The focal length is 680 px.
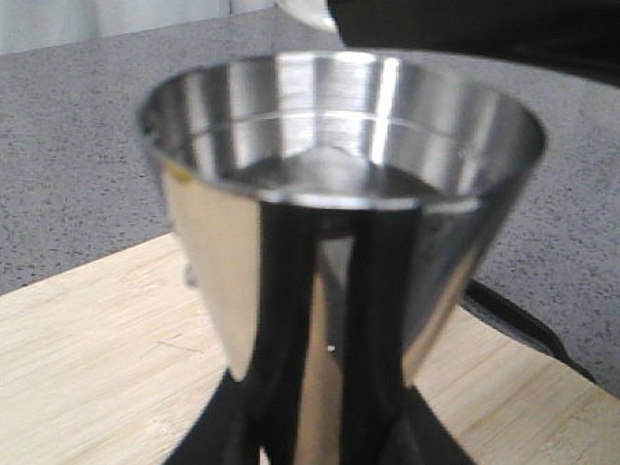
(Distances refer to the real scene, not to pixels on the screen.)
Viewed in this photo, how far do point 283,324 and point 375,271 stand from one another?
0.044 feet

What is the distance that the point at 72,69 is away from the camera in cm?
57.0

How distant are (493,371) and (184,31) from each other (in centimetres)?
50.0

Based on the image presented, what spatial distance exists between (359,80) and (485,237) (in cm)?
4.4

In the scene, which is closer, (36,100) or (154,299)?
(154,299)

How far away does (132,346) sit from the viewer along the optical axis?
11.38 inches

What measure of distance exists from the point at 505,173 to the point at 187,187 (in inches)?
1.90

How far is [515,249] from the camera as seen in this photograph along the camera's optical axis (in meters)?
0.40

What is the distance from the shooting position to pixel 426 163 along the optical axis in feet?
0.36

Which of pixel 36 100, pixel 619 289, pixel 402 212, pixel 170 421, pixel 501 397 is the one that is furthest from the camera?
pixel 36 100

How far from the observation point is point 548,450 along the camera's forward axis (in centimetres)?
26.0

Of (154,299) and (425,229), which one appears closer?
(425,229)

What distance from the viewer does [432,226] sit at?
0.07m

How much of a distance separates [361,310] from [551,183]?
1.401 feet

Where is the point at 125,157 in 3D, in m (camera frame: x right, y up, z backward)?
(-0.123, 0.050, -0.455)

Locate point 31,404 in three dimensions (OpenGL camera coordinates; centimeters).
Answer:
(-10.4, -6.4, -26.0)

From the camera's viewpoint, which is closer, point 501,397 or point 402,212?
point 402,212

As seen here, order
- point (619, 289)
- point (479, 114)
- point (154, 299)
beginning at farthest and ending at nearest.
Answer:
point (619, 289) > point (154, 299) > point (479, 114)

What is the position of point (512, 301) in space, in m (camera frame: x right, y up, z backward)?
(0.106, -0.036, -0.358)

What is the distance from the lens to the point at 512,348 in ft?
1.00

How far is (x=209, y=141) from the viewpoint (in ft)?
0.34

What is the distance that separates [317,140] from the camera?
0.11 metres

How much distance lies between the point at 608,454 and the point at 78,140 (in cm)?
37.3
